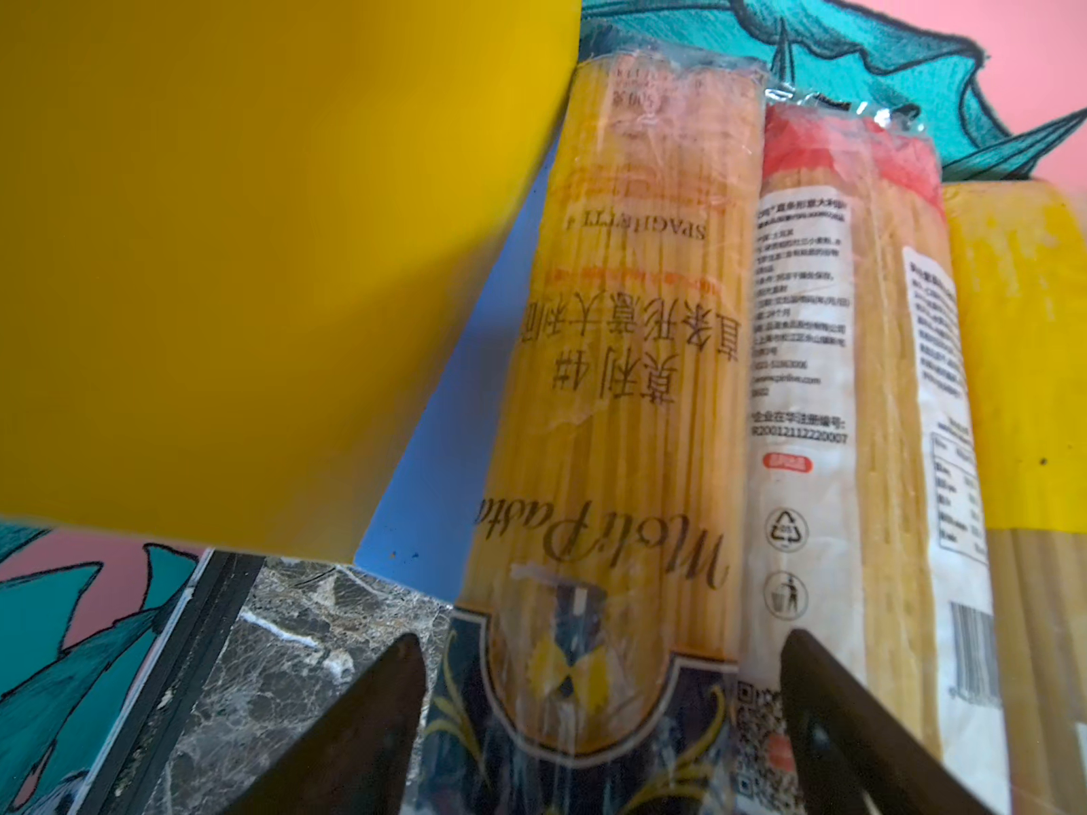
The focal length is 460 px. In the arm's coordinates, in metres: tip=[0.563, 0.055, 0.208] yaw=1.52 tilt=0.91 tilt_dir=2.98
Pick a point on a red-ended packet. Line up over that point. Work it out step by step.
Red-ended packet: pixel (865, 353)
Where the gripper would land: (601, 653)
Offset right in the picture ≈ 0.079 m
Offset up in the picture ≈ 0.072 m
Picture right, in the arm's axes = (cos(yaw), sin(yaw)) = (cos(1.52), sin(1.52)) = (0.051, 0.999)
Picture up, in the arm's axes = (-sin(yaw), cos(yaw)) = (-0.999, 0.051)
Move = offset right × picture right + offset up × picture up = 0.079 × (0.051, 0.999) + 0.072 × (-0.999, 0.051) = (-0.068, 0.083) m
Target = tip + move = (0.563, 0.055) + (-0.068, 0.083) = (0.495, 0.138) m
Length of the move = √((-0.068)² + 0.083²) = 0.107 m
Lined up before moving (within 0.02 m)? 0.107 ≥ 0.02, so no
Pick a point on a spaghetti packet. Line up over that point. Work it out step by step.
Spaghetti packet: pixel (617, 396)
Where the gripper would land: (601, 653)
Offset right in the picture ≈ 0.005 m
Offset up in the picture ≈ 0.055 m
Picture right, in the arm's axes = (cos(yaw), sin(yaw)) = (cos(1.52), sin(1.52)) = (0.051, 0.999)
Picture up, in the arm's axes = (-sin(yaw), cos(yaw)) = (-0.999, 0.051)
Move = offset right × picture right + offset up × picture up = 0.005 × (0.051, 0.999) + 0.055 × (-0.999, 0.051) = (-0.055, 0.008) m
Target = tip + move = (0.563, 0.055) + (-0.055, 0.008) = (0.508, 0.063) m
Length of the move = √((-0.055)² + 0.008²) = 0.056 m
Lined up before moving (within 0.02 m)? 0.056 ≥ 0.02, so no
